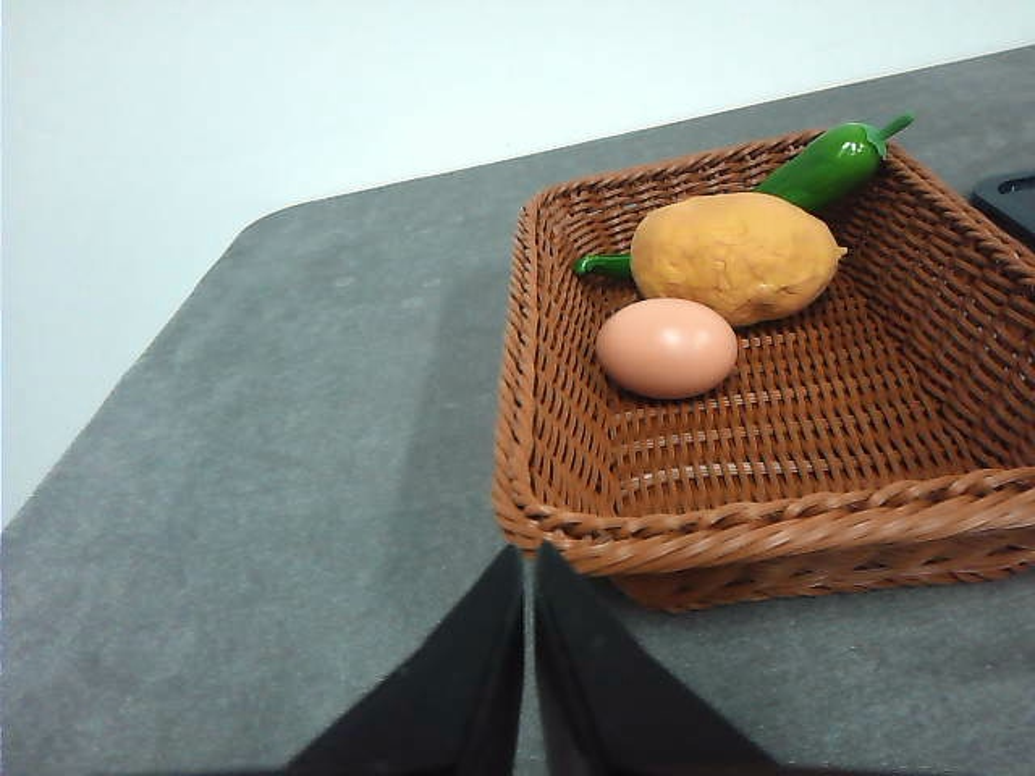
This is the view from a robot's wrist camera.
Distance of the orange-yellow lumpy fruit from the lens? -> 0.321m
For my lab report, what is the width of the pinkish egg? -> 0.059m
Please compare the pinkish egg and the glossy green chili pepper and say which is nearer to the camera. -> the pinkish egg
